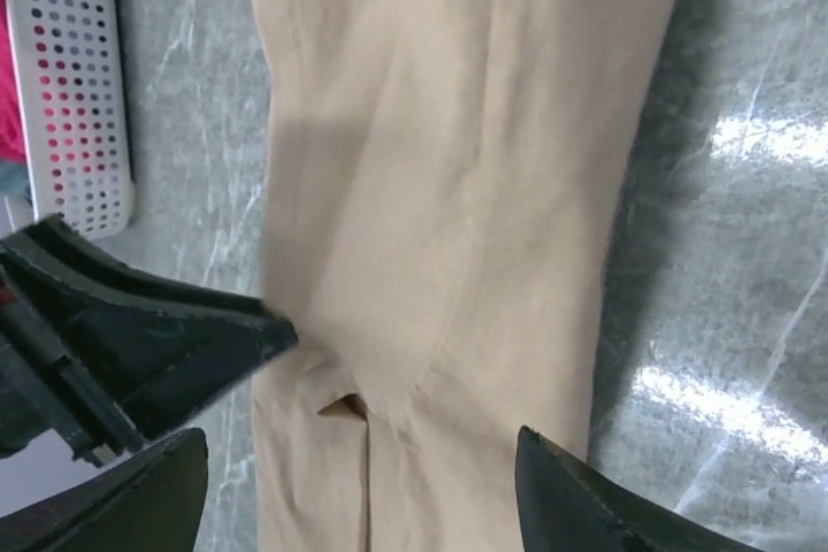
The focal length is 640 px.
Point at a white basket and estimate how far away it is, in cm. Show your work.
Location: (62, 20)
Opposite edges: (21, 113), (124, 101)
Size in the image = sqrt((124 - 21)^2 + (113 - 101)^2) = 104 px
Physical size: about 8.3 cm
Depth = focal length * physical size / size in the image = 640 * 8.3 / 104 = 51.1 cm
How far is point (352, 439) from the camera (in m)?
0.31
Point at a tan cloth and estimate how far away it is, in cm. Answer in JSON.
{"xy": [455, 117], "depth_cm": 19.9}
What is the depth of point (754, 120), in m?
0.14
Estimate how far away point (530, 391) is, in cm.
19.6
